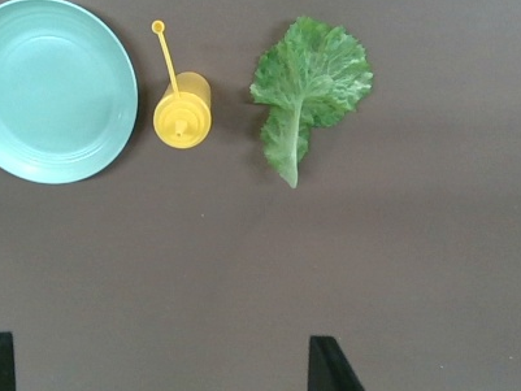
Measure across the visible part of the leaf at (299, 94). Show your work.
Actual span ≈ 14.2 cm
Edges: (263, 141), (347, 32)
Span in the image = √((347 − 263)² + (141 − 32)²) = 138 px
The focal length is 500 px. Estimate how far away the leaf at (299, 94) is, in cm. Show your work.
Depth = focal length × actual span / span in the image = 500 × 14.2 / 138 = 51.4 cm
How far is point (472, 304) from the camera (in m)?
0.61
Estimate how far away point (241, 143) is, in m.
0.56
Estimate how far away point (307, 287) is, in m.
0.61
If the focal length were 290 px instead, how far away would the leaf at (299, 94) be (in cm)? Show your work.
Depth = focal length × actual span / span in the image = 290 × 14.2 / 138 = 29.8 cm
